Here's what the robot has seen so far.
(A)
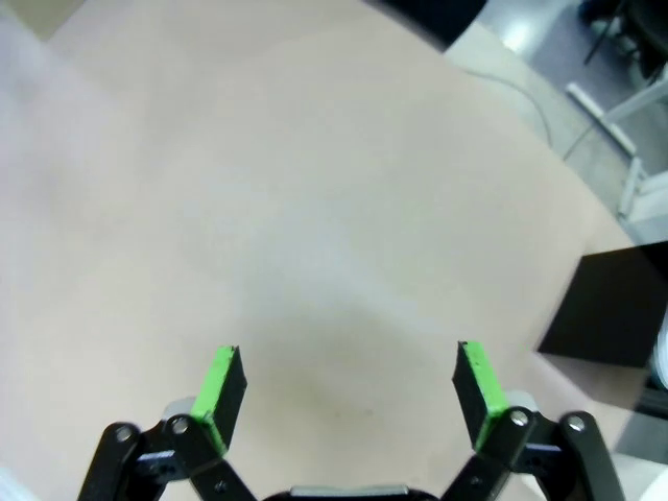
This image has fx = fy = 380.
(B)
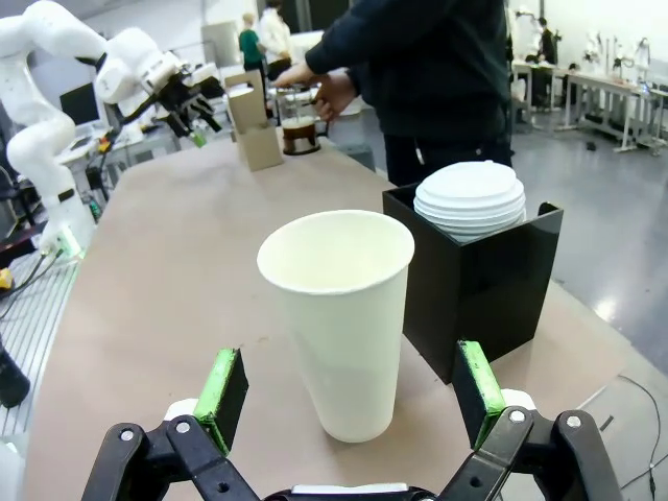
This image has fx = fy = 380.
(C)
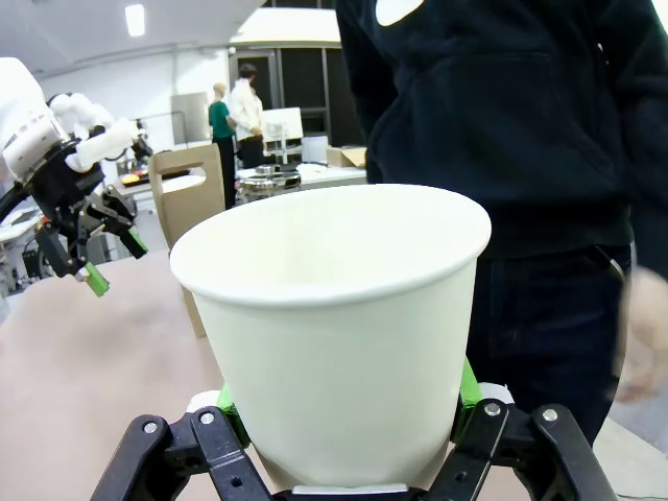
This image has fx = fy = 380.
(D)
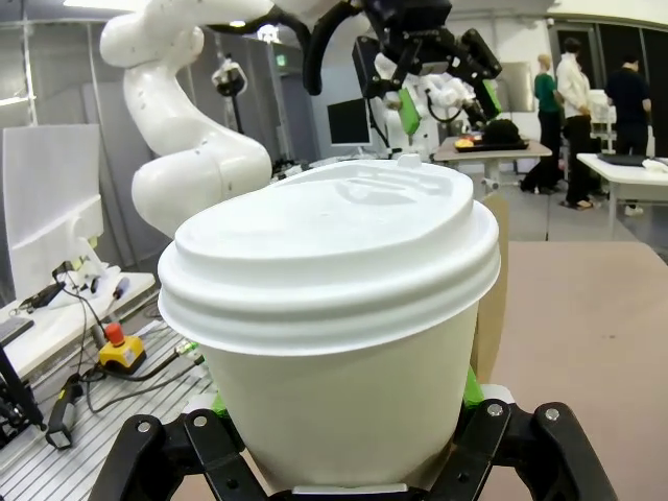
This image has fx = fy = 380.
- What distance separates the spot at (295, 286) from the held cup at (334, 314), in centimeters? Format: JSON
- {"estimate_cm": 0.9}
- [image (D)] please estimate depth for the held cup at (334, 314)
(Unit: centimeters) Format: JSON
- {"estimate_cm": 6.2}
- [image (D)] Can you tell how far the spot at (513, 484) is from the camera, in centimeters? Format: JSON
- {"estimate_cm": 22.9}
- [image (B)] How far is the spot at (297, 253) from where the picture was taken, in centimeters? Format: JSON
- {"estimate_cm": 24.0}
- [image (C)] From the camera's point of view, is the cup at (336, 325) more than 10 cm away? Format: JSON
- {"estimate": false}
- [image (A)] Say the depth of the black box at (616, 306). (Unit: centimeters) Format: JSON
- {"estimate_cm": 24.5}
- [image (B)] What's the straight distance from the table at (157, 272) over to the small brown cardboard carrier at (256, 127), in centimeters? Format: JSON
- {"estimate_cm": 51.8}
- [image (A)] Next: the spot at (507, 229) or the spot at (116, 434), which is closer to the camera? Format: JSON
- {"estimate": "spot at (116, 434)"}
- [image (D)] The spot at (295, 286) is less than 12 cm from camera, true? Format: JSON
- {"estimate": true}
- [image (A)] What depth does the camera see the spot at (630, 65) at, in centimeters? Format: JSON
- {"estimate_cm": 150.3}
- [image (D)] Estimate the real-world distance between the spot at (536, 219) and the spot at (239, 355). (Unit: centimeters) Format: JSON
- {"estimate_cm": 389.8}
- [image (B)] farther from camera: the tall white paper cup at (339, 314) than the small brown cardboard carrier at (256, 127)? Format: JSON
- {"estimate": false}
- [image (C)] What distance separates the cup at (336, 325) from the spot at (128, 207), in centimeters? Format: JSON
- {"estimate_cm": 49.0}
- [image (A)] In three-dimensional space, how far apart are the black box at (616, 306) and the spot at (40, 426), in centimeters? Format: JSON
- {"estimate_cm": 51.0}
